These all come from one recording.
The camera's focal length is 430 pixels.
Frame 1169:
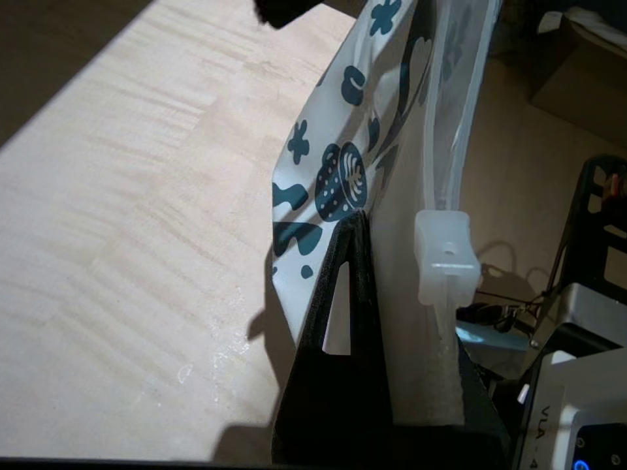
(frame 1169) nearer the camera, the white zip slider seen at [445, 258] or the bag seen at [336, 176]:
white zip slider
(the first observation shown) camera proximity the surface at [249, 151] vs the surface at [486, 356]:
surface at [249, 151]
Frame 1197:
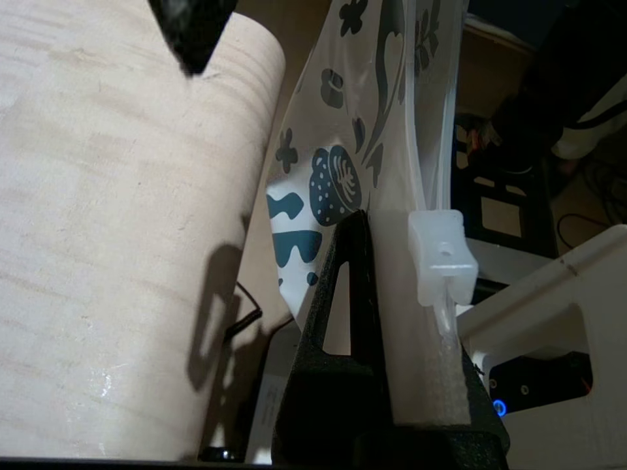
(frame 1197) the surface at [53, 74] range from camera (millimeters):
246
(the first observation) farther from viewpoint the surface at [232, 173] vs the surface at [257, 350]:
surface at [232, 173]
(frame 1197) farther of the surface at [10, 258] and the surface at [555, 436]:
surface at [555, 436]
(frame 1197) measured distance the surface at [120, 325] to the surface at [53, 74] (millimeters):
154
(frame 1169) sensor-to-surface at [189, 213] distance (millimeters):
245
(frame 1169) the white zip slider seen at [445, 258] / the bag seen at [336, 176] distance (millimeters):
94
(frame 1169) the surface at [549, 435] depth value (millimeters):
384
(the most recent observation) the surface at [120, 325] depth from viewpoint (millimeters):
193
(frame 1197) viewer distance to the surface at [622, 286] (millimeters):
249
